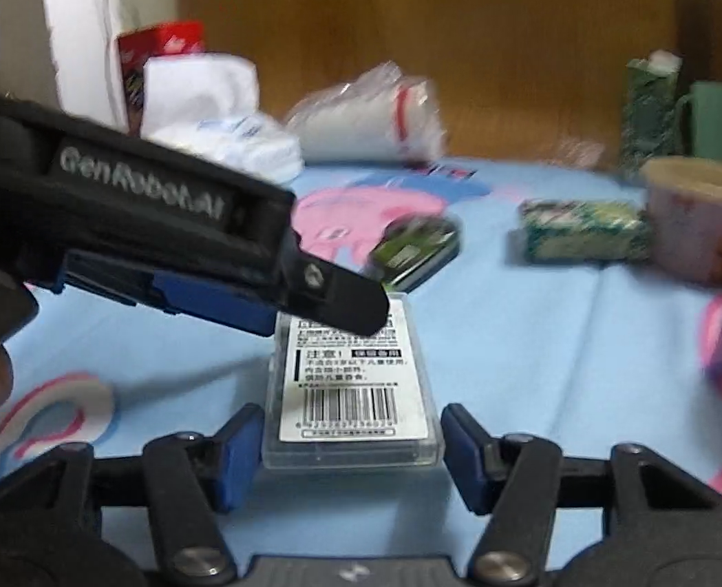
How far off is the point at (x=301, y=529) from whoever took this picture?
I'd estimate 0.151 meters.
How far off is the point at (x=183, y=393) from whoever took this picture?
I'd estimate 0.216 meters.
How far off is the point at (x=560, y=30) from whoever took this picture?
I'd estimate 0.464 meters.
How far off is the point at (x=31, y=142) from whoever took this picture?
I'd estimate 0.084 meters.
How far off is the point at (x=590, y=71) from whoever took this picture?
I'd estimate 0.470 meters.
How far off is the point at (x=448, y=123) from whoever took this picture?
I'd estimate 0.575 meters.
